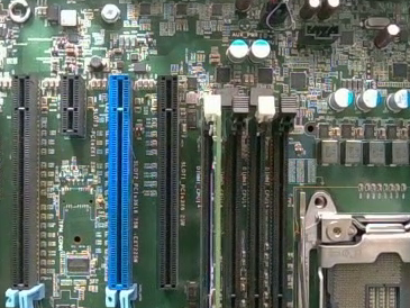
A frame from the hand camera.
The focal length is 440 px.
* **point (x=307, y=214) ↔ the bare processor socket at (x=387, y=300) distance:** 53 mm
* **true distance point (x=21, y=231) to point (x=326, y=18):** 162 mm
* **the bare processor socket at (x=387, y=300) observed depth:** 194 mm
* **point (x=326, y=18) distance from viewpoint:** 201 mm
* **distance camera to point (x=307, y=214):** 197 mm
